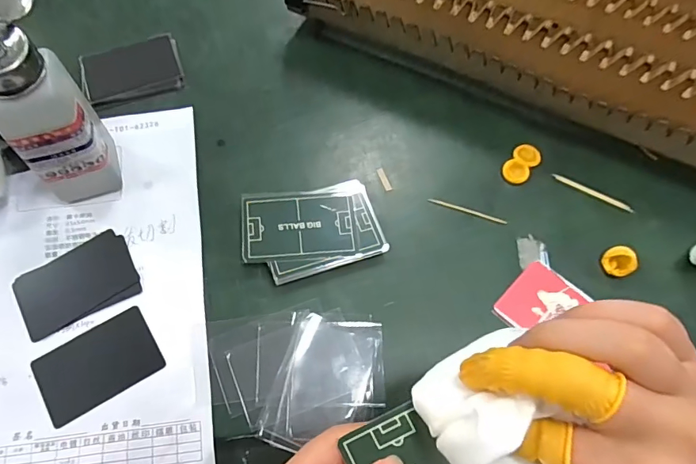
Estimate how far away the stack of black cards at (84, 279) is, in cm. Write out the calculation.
Opposite edges: (20, 311), (131, 257)
Real size ≈ 9.4 cm
Size in the image = √((131 − 20)² + (311 − 257)²) = 123 px
Focal length ≈ 440 px
Distance from the camera = focal length × real size / size in the image = 440 × 9.4 / 123 = 33.6 cm
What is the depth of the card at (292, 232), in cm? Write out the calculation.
Opposite edges: (241, 230), (352, 224)
Real size ≈ 8.5 cm
Size in the image = √((352 − 241)² + (230 − 224)²) = 111 px
Distance from the camera = focal length × real size / size in the image = 440 × 8.5 / 111 = 33.7 cm
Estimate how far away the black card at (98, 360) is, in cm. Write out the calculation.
Opposite edges: (41, 397), (153, 336)
Real size ≈ 8.9 cm
Size in the image = √((153 − 41)² + (397 − 336)²) = 128 px
Distance from the camera = focal length × real size / size in the image = 440 × 8.9 / 128 = 30.6 cm
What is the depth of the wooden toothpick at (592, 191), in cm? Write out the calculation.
Opposite edges: (551, 175), (633, 211)
Real size ≈ 7.2 cm
Size in the image = √((633 − 551)² + (211 − 175)²) = 90 px
Distance from the camera = focal length × real size / size in the image = 440 × 7.2 / 90 = 35.2 cm
